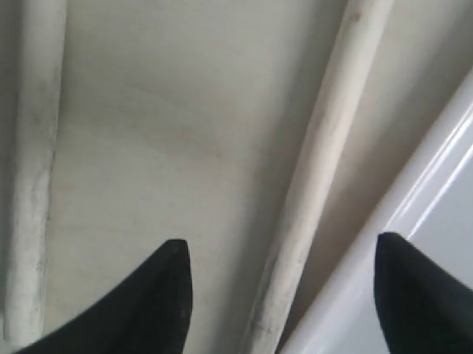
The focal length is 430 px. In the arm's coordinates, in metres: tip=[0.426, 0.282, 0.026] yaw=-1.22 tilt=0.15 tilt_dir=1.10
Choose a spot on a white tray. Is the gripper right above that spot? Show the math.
White tray: at (469, 218)
Going straight down, the gripper lands at: (290, 207)
Offset right in the picture ≈ 0.066 m
Offset up in the picture ≈ 0.000 m
Picture right, in the arm's axes = (cos(yaw), sin(yaw)) = (cos(-1.22), sin(-1.22)) = (0.344, -0.939)
Picture up, in the arm's axes = (-sin(yaw), cos(yaw)) = (0.939, 0.344)
Move = offset right · picture right + offset up · picture up = 0.066 · (0.344, -0.939) + 0.000 · (0.939, 0.344) = (0.023, -0.062) m
New position = tip + move = (0.426, 0.282) + (0.023, -0.062) = (0.449, 0.220) m
Distance to move = √(0.023² + (-0.062)²) = 0.066 m
Lined up (within 0.02 m)? 0.066 ≥ 0.02, so no
